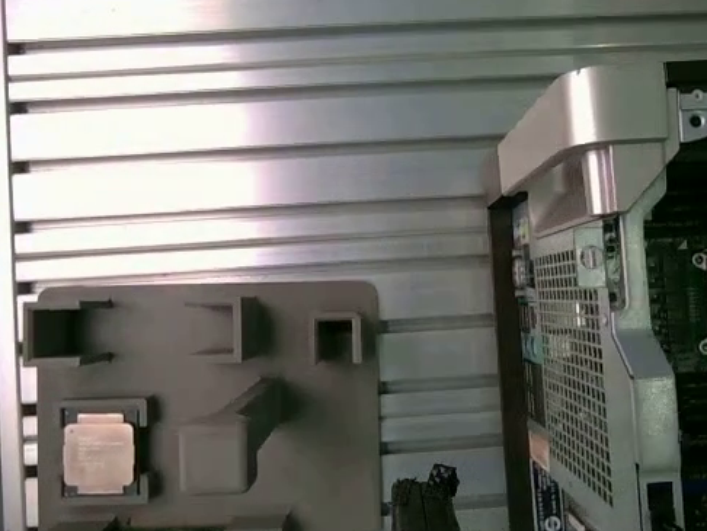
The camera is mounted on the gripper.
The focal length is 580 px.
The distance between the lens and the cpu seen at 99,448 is 35.8 centimeters.
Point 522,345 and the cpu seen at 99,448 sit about 26.9 centimeters from each other.
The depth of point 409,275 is 38.1 centimeters.
